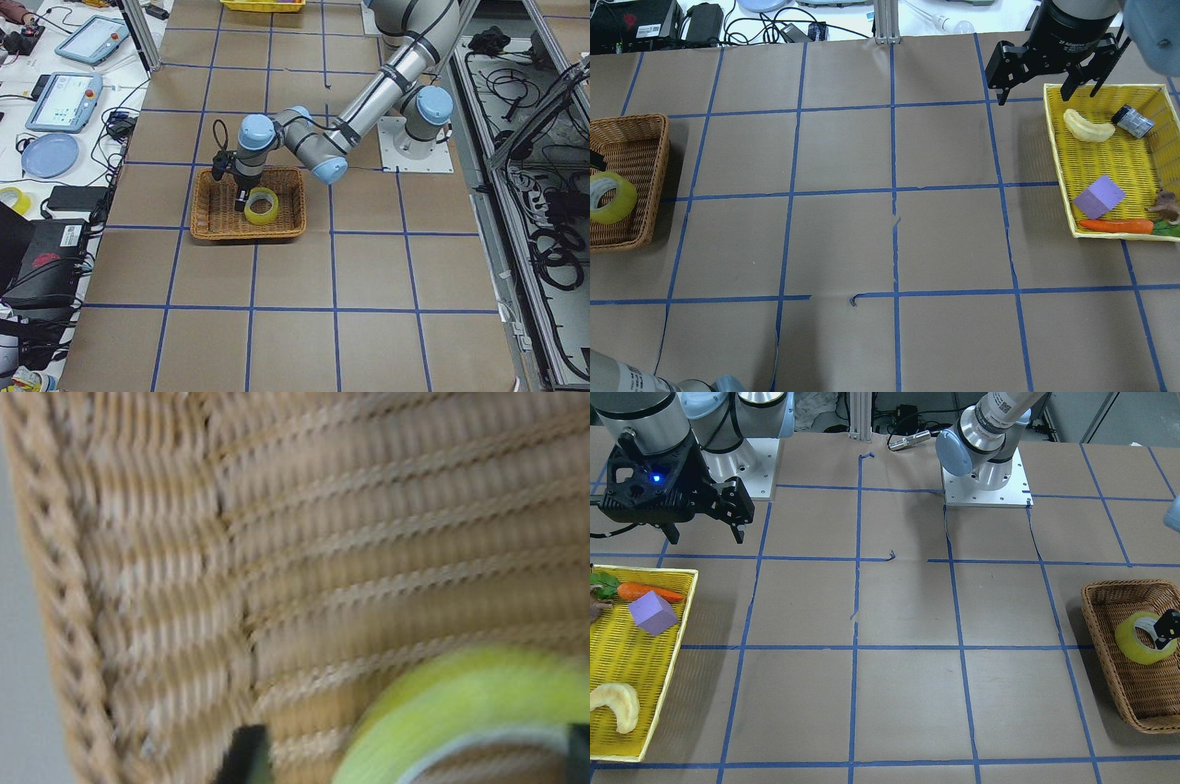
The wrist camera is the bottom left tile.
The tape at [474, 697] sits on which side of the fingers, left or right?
The answer is right.
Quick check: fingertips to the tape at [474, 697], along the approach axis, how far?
0.9 cm along the approach axis.
